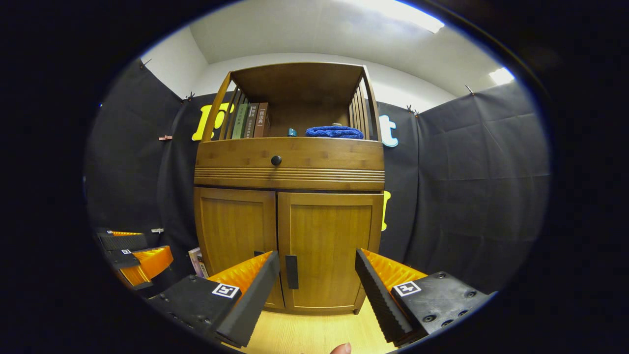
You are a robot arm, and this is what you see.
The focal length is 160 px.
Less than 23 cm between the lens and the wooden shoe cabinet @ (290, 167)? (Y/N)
N

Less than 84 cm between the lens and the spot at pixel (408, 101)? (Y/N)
N

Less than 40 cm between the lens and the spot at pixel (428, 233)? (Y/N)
N

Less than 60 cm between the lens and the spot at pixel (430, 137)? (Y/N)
N

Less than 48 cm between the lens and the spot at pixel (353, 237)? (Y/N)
Y

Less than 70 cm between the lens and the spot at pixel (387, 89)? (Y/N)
N

